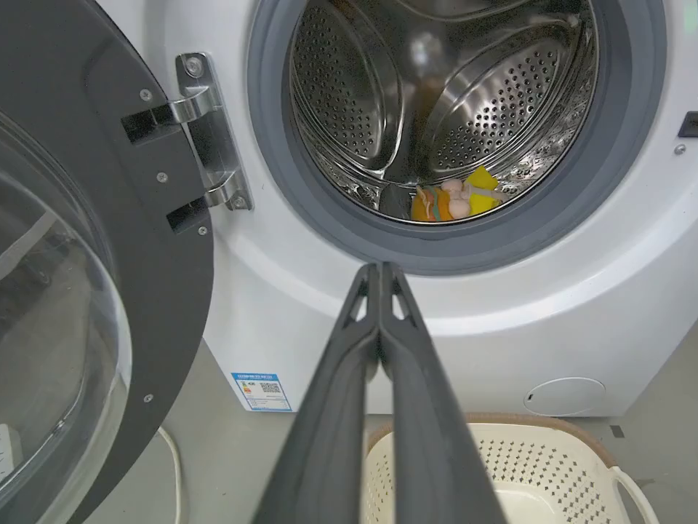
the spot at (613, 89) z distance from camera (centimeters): 26.8
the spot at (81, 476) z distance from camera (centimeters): 21.9
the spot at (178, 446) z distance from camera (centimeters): 61.6
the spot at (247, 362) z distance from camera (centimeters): 52.0
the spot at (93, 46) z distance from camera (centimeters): 21.9
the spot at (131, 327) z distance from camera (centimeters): 29.2
